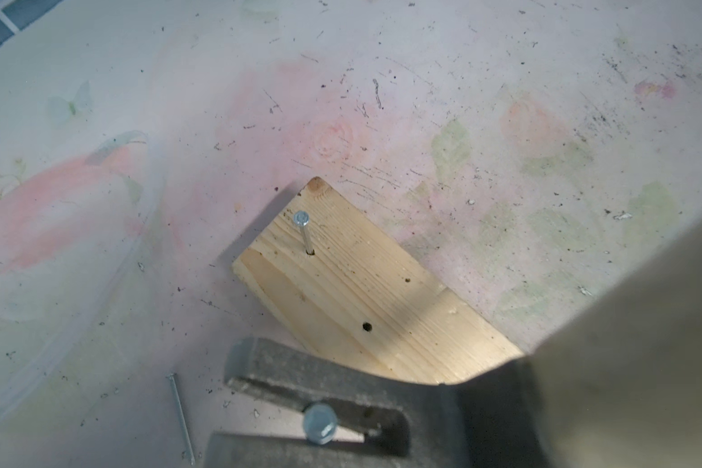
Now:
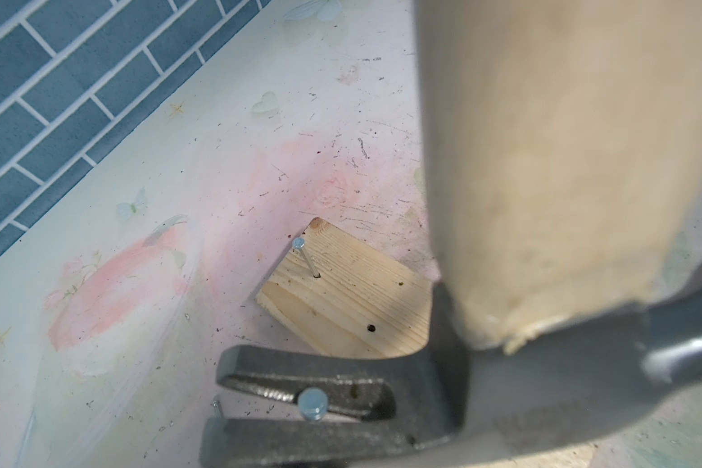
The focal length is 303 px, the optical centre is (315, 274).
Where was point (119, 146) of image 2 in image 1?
[52, 13]
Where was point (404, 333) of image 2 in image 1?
[403, 338]
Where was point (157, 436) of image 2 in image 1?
[97, 403]
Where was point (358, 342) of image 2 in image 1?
[350, 340]
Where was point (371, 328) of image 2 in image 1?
[367, 326]
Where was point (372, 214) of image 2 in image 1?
[378, 181]
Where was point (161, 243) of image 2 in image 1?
[110, 164]
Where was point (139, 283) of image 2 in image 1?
[79, 214]
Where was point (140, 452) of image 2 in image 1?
[76, 419]
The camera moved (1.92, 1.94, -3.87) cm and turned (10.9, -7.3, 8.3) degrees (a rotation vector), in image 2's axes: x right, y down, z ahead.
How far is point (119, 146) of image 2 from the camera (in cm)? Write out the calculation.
In image 1: (52, 13)
Lens distortion: small, but non-square pixels can throw off triangulation
Depth ≈ 39.7 cm
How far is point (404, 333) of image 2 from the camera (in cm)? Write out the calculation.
In image 1: (403, 338)
Lens distortion: small
Corrected for the turn = (403, 338) rotated by (-10.9, 7.3, -8.3) degrees = (467, 388)
Shift in x = 467 - 404 = 63 px
Pixels from centre = 467 - 315 = 152 px
Depth = (focal length · move right - pixels from centre · move ahead) / shift = (303 · 1.92 - 152 · (-3.87)) / 63 = (581.76 - (-588.24)) / 63 = 1170 / 63 = 18.6 cm
